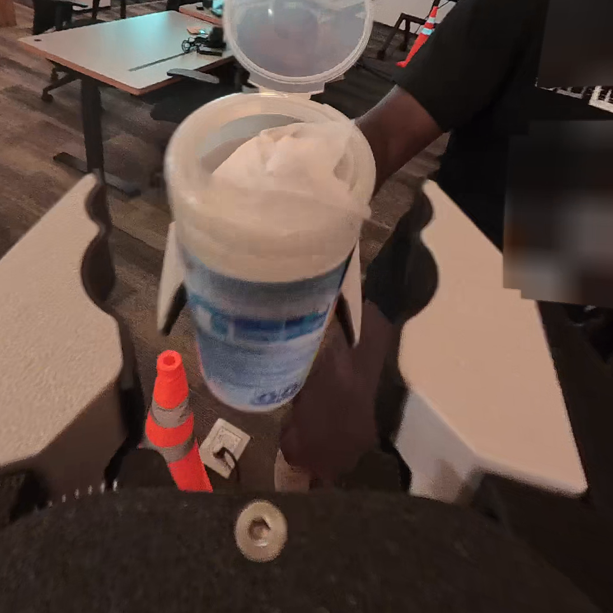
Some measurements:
Question: Which is the closer of the two, pixel (x=589, y=367) or pixel (x=303, y=467)?
Answer: pixel (x=589, y=367)

Question: Which is the closer of the two, pixel (x=74, y=580) or pixel (x=221, y=77)?
Answer: pixel (x=74, y=580)

Question: Which is the closer of the two, pixel (x=66, y=360) or pixel (x=84, y=77)?
Answer: pixel (x=66, y=360)

Question: Is pixel (x=269, y=437) less than 1 meter away from where the picture was taken? Return a boolean.
Answer: False

Question: Estimate the real-world distance between pixel (x=303, y=467) and pixel (x=589, y=367). (in metres) A rough figure will do.
Answer: 1.2

